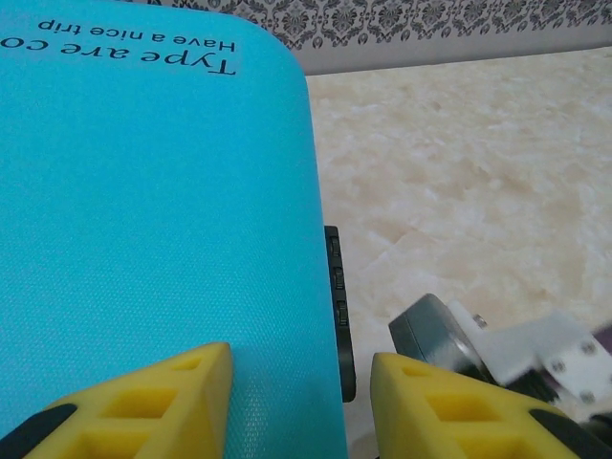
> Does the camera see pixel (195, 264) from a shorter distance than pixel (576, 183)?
yes
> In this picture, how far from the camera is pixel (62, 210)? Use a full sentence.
In this image, the depth of pixel (62, 210) is roughly 11.8 cm.
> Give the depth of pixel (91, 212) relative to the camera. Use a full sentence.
The photo places pixel (91, 212) at a depth of 12.0 cm.
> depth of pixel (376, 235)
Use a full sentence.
The scene depth at pixel (376, 235) is 34.5 cm.
